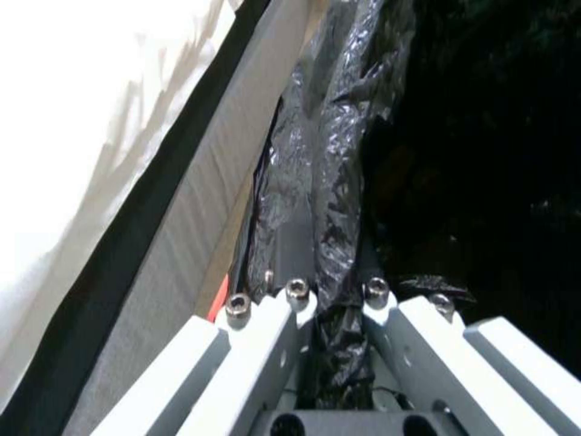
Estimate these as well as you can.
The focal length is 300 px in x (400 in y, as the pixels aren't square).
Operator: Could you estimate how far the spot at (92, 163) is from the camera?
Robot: approximately 29.5 cm
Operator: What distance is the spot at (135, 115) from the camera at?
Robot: approximately 35.5 cm
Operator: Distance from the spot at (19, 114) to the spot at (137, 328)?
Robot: approximately 25.8 cm
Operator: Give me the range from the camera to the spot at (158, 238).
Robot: approximately 46.3 cm
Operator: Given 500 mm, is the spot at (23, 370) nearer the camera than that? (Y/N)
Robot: Y
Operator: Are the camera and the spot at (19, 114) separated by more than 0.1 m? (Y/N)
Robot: Y
